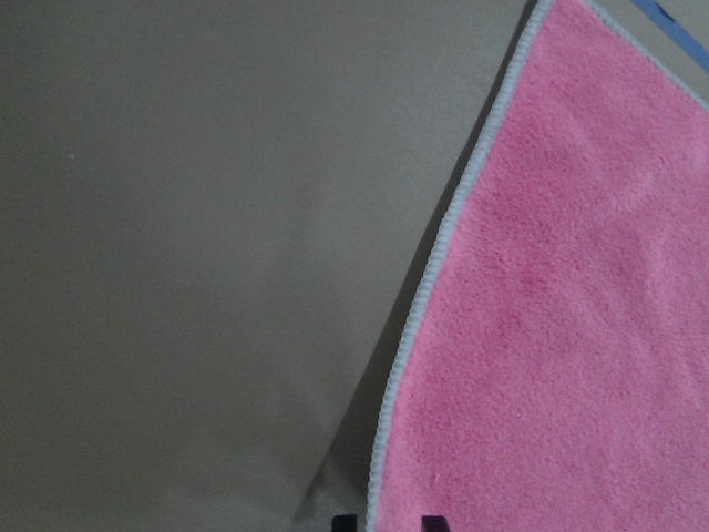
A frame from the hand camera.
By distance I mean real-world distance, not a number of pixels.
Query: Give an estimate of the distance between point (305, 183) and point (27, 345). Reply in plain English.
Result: Point (305, 183) and point (27, 345) sit about 9.9 centimeters from each other.
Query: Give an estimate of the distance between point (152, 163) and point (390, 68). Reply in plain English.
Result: Point (152, 163) and point (390, 68) sit about 9.4 centimeters from each other.
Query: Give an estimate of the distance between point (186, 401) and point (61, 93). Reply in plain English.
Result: Point (186, 401) and point (61, 93) sit about 10.2 centimeters from each other.
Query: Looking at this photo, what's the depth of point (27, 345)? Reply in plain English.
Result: The depth of point (27, 345) is 14.8 centimeters.
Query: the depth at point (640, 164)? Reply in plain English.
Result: The camera is separated from point (640, 164) by 22.9 centimeters.
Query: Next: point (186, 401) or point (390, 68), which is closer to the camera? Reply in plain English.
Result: Looking at point (186, 401) and point (390, 68), the camera sits closer to point (186, 401).
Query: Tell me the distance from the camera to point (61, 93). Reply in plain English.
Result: The range from the camera to point (61, 93) is 15.4 centimeters.
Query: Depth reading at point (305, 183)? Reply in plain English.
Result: The distance between the lens and point (305, 183) is 18.0 centimeters.
